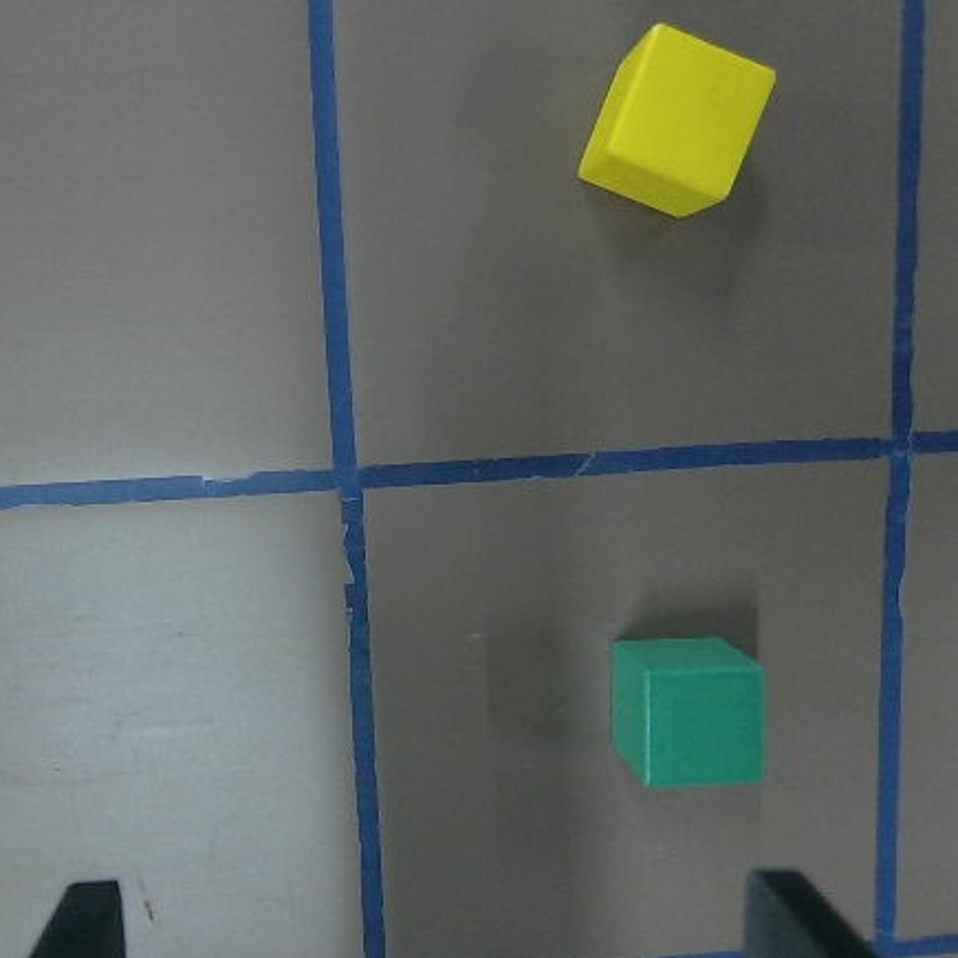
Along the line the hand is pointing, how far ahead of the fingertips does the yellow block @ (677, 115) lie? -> 24.1 centimeters
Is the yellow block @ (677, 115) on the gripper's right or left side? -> Right
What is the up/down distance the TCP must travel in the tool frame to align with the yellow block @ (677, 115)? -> Up: 18.6 centimeters
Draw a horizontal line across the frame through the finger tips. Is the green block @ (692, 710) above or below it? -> Above
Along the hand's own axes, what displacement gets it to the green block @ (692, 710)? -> Right: 12.4 centimeters; down: 4.2 centimeters; forward: 24.7 centimeters
